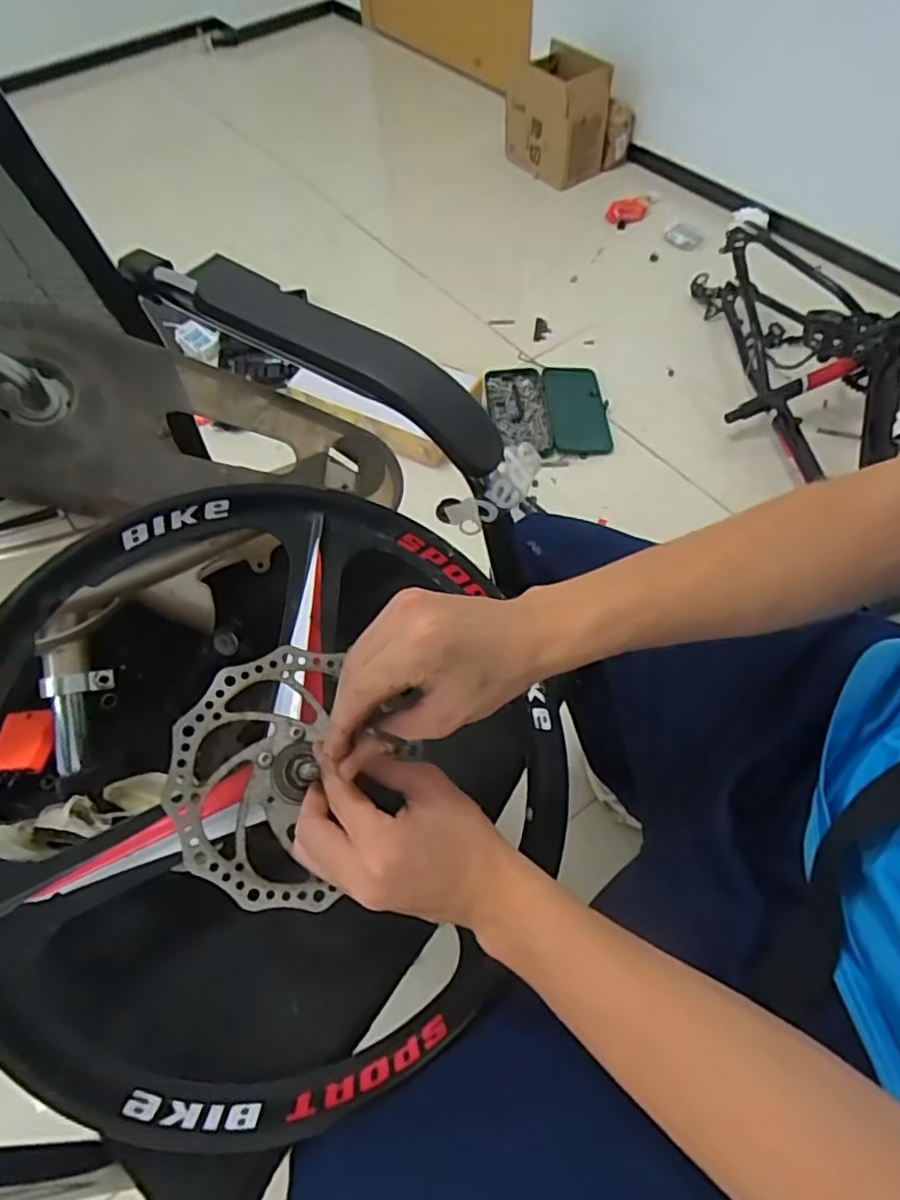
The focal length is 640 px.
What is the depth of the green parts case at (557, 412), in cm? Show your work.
Endpoints: (486, 409), (606, 409)
Actual size ≈ 25.2 cm
Size in the image = 606 - 486 = 120 px
Distance from the camera = focal length × actual size / size in the image = 640 × 25.2 / 120 = 134.4 cm
